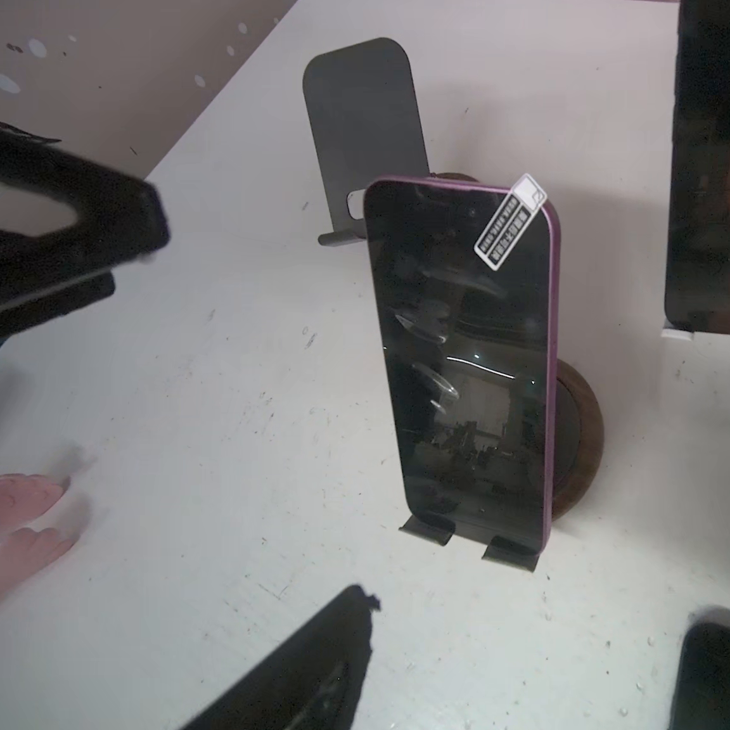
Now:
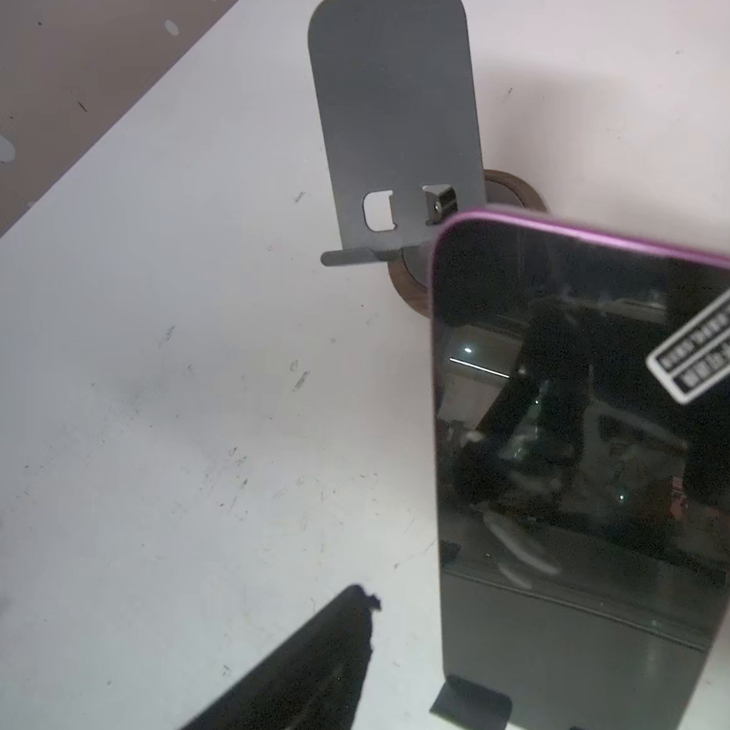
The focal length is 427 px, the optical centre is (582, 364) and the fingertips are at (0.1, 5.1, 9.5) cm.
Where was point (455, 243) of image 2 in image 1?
[375, 198]
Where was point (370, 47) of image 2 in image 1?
[345, 88]
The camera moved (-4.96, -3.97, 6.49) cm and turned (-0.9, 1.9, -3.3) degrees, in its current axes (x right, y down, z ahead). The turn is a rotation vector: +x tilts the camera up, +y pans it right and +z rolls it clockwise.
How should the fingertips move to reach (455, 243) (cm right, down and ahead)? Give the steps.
In image 1: (375, 198)
Lens distortion: small
With the camera's turn undone = (375, 198) rotated by (0.9, -1.9, 3.3) degrees = (366, 175)
Shift in x = 366 - 455 = -89 px
Pixels from centre = 366 - 582 = -216 px
Depth = (focal length * move right - pixels from centre * move ahead) / shift = (427 * (-4.96) - (-216) * 6.49) / (-89) = (-2117.92 - (-1401.84)) / (-89) = -716.08 / (-89) = 8.0 cm
Right of the camera = (x - centre x) * depth / focal length = (455 - 582) * 8.0 / 427 = -2.4 cm
Down from the camera = (y - centre y) * depth / focal length = (243 - 364) * 8.0 / 427 = -2.3 cm
From the fingertips = (right, down, depth) - fingertips = (-2.4, -2.3, 8.0) - (0.1, 5.1, 9.5) = (-2.5, -7.4, -1.5) cm
Would the fingertips close on that exact spot? no
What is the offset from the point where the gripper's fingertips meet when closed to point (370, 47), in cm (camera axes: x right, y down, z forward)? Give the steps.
In image 1: (345, 88)
Lens distortion: small, but non-square pixels can throw off triangulation
Estimated depth ~ 17.1 cm
Right of the camera ~ -8.5 cm
Down from the camera ~ -11.9 cm
From the fingertips = (right, down, depth) - fingertips = (-8.5, -11.9, 17.1) - (0.1, 5.1, 9.5) = (-8.6, -17.0, 7.6) cm
Would the fingertips close on that exact spot? no
